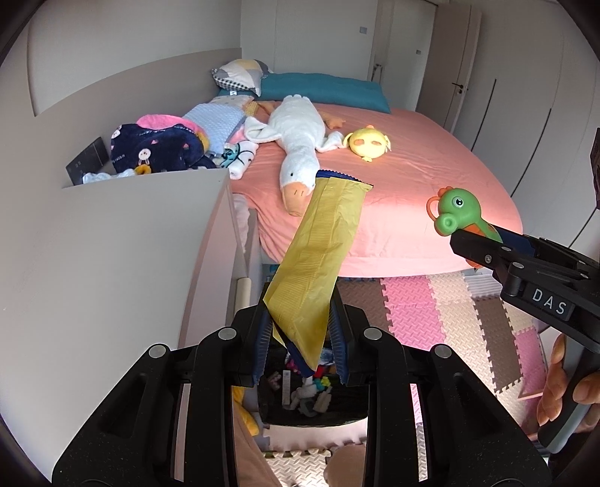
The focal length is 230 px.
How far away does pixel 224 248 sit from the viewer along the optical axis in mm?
371

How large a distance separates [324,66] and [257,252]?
258.2 cm

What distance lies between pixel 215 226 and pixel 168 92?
989 millimetres

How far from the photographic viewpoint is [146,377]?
1.98 inches

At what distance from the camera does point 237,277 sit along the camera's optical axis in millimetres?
576

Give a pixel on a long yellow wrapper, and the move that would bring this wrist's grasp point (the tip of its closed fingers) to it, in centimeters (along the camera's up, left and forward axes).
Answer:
[318,262], offset (2.3, -0.9, -1.8)

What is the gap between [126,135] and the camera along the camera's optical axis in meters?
0.472

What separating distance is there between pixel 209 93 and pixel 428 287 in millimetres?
1881

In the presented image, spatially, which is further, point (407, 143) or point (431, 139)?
point (431, 139)

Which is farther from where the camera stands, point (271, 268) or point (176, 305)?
point (271, 268)

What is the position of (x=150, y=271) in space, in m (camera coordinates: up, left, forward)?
(-0.037, 0.170, 0.221)

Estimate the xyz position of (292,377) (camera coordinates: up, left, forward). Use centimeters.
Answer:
(-51.6, 3.2, 75.2)

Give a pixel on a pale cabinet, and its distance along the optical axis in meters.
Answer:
(112, 255), 0.228 meters

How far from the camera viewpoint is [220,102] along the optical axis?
126.4cm

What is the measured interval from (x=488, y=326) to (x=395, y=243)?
79.1 centimetres

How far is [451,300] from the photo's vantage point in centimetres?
102.0

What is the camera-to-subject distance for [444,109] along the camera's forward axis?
204.6cm

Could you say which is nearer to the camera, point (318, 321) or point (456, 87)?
point (318, 321)

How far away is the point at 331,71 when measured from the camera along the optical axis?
2259mm
